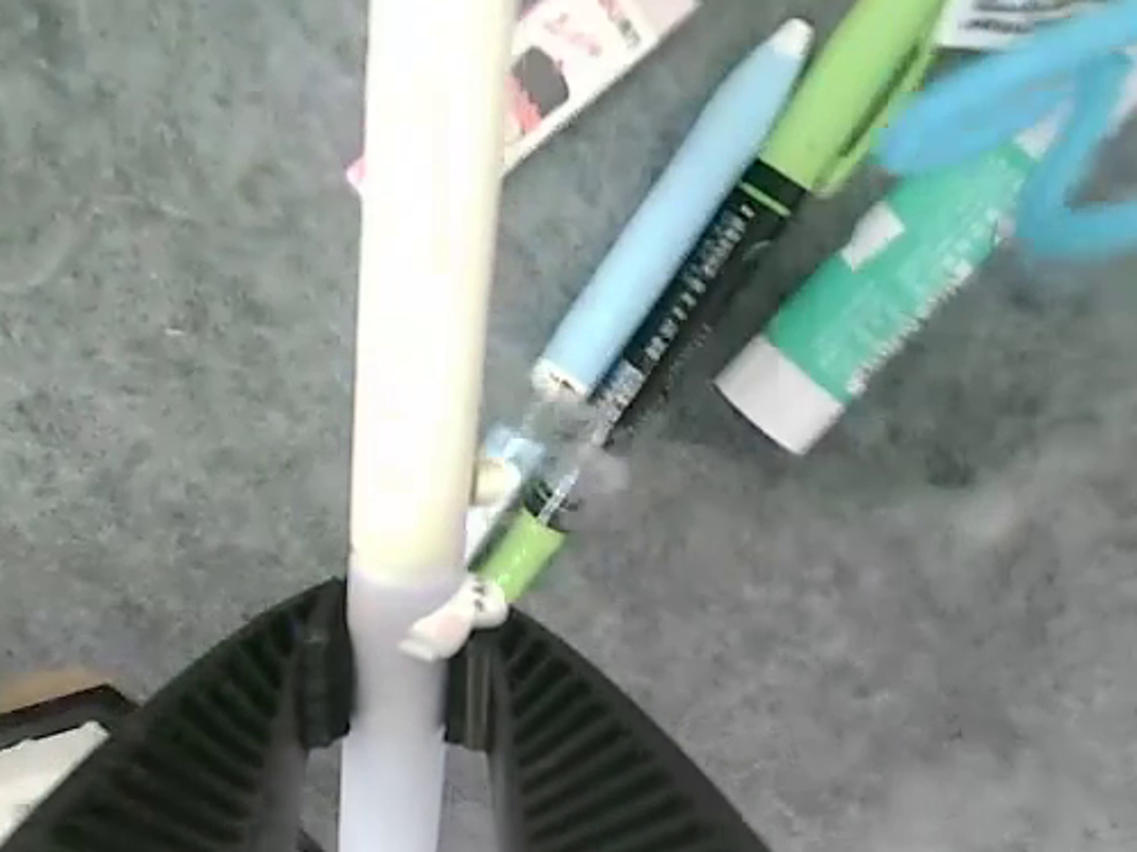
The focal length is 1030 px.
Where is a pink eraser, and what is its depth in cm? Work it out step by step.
Pixel: (585, 28)
Edges: (539, 1), (611, 84)
Size in the image = sqrt((611 - 539)^2 + (84 - 1)^2) = 110 px
Real size ≈ 1.7 cm
Distance from the camera = focal length * real size / size in the image = 1030 * 1.7 / 110 = 15.9 cm
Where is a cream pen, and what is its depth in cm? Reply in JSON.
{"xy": [432, 252], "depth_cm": 10.4}
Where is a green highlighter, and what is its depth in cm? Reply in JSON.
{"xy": [804, 115], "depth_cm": 17.1}
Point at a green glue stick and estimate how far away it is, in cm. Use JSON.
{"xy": [861, 309], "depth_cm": 17.6}
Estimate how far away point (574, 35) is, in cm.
15.9
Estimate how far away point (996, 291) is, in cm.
18.9
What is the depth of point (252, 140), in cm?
17.8
